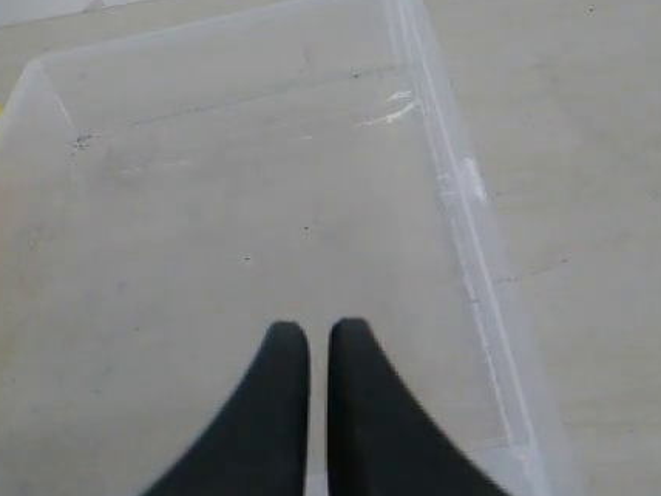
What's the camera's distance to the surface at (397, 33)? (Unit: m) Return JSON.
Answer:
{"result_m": 0.483}
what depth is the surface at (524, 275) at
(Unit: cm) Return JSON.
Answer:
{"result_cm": 34.7}
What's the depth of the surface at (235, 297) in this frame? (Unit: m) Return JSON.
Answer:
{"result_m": 0.370}
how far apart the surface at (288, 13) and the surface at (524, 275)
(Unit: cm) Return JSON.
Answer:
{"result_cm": 23.8}
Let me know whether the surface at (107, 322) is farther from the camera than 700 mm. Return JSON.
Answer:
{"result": false}
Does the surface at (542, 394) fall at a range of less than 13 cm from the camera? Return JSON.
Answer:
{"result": false}
